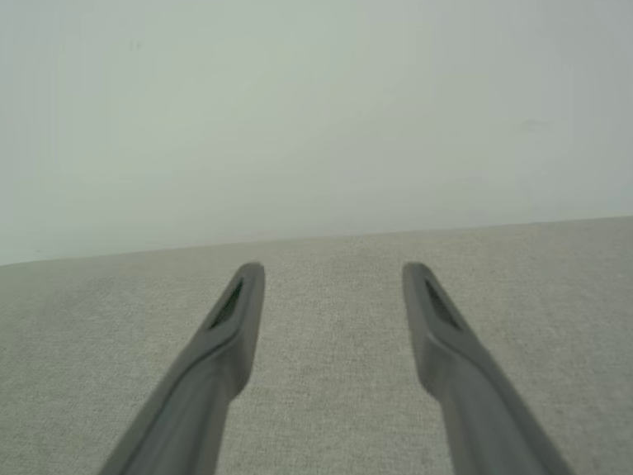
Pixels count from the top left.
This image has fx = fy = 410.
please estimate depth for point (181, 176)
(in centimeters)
I'd estimate 68.2 centimeters.
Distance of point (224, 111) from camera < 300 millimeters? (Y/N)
N
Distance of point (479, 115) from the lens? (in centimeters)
Point (479, 115) sits about 55.4 centimeters away.
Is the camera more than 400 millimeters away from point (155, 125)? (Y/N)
Y
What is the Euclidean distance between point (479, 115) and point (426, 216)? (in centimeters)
Somewhere around 16.2 centimeters.
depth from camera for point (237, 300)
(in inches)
The depth is 3.8 inches.
